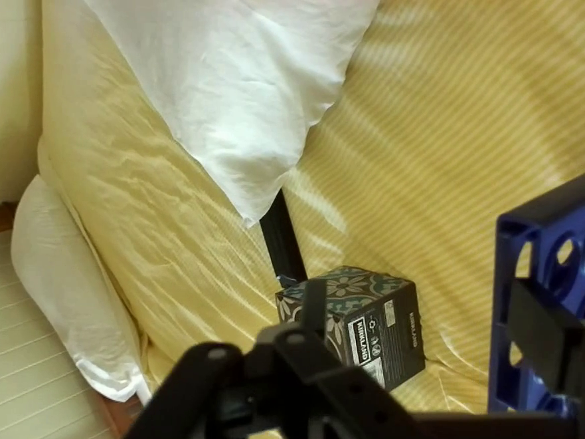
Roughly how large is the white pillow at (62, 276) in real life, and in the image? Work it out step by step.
Actual size ≈ 64.3 cm
Opposite edges: (19, 204), (133, 393)
Apparent size = √((133 - 19)² + (393 - 204)²) = 221 px
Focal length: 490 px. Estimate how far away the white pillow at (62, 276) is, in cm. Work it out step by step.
Distance from the camera = focal length × actual size / apparent size = 490 × 64.3 / 221 = 142.6 cm
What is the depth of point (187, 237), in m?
0.937
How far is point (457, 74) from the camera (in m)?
0.409
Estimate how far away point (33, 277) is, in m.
1.397
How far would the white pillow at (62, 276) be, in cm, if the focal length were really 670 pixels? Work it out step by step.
Distance from the camera = focal length × actual size / apparent size = 670 × 64.3 / 221 = 194.9 cm
